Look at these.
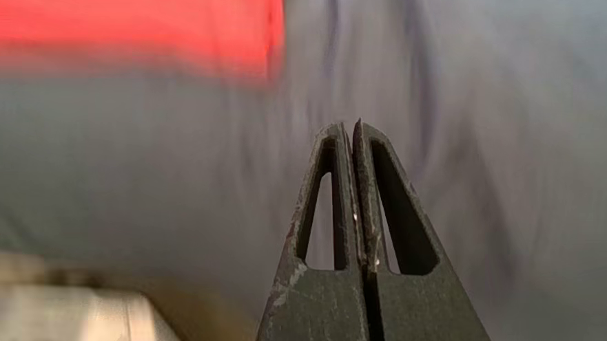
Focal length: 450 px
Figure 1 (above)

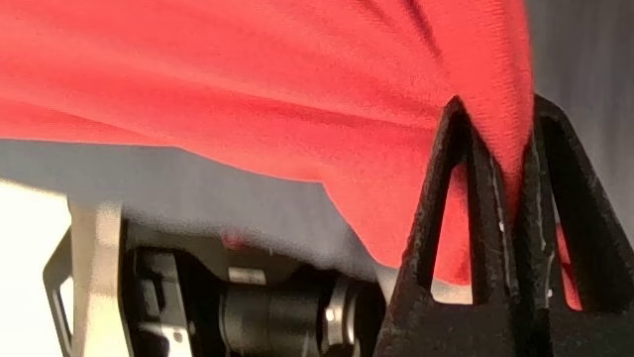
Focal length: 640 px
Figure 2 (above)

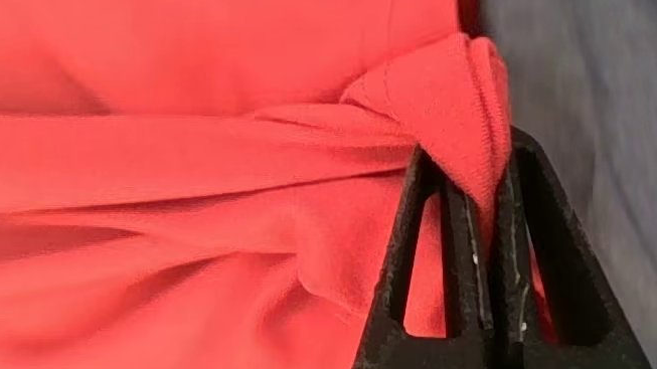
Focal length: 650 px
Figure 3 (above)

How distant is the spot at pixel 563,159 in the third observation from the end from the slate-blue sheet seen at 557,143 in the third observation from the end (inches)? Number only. 0.6
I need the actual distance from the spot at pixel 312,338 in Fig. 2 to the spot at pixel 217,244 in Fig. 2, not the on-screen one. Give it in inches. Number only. 6.2
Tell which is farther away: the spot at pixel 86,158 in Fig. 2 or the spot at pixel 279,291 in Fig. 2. spot at pixel 279,291 in Fig. 2
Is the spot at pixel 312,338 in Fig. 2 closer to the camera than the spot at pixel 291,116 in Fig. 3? Nope
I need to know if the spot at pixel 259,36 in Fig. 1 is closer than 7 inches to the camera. Nope
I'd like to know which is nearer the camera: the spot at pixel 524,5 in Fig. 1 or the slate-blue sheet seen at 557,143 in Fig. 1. slate-blue sheet seen at 557,143 in Fig. 1
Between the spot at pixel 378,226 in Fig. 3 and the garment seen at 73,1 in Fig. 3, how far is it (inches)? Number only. 3.8
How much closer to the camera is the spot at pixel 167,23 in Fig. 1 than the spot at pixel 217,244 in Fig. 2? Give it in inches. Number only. 11.2
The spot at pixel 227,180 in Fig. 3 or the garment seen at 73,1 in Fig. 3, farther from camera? garment seen at 73,1 in Fig. 3
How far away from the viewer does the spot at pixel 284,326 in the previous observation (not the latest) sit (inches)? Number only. 29.9
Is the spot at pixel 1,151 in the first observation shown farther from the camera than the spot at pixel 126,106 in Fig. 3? Yep
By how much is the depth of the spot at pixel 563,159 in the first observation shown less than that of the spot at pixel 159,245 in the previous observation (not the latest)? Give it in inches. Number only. 15.6
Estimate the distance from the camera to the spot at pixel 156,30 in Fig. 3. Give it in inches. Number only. 6.4
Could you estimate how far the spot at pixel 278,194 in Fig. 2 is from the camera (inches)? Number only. 9.4
